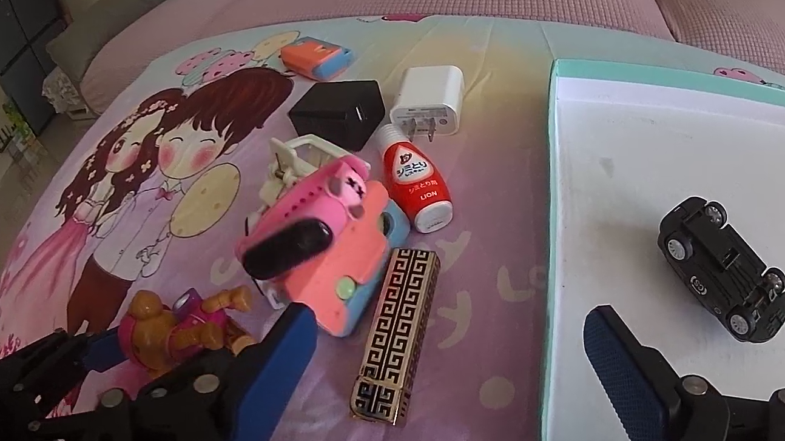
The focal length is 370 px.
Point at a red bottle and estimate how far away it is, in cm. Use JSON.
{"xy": [415, 184], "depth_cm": 18.7}
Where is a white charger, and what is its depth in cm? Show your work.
Pixel: (428, 102)
Edges: (397, 96), (461, 105)
Apparent span = sqrt((461 - 397)**2 + (105 - 96)**2) = 65 px
True span ~ 4.1 cm
Depth = focal length * true span / apparent span = 370 * 4.1 / 65 = 23.3 cm
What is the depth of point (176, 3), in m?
0.774
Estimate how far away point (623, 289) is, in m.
0.153
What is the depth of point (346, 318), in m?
0.151
